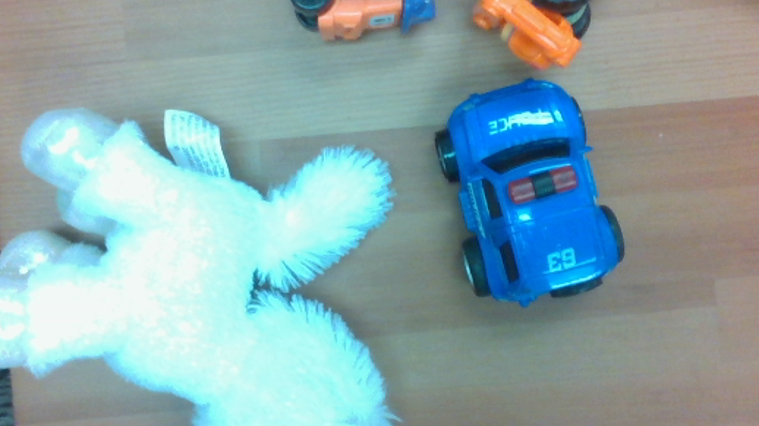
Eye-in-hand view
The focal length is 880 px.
| depth at the blue car | 0.393m |
| breadth of the blue car | 0.061m |
| the blue car max extent | 0.097m |
| camera range to the stuffed toy @ column 180, row 303 | 0.364m |
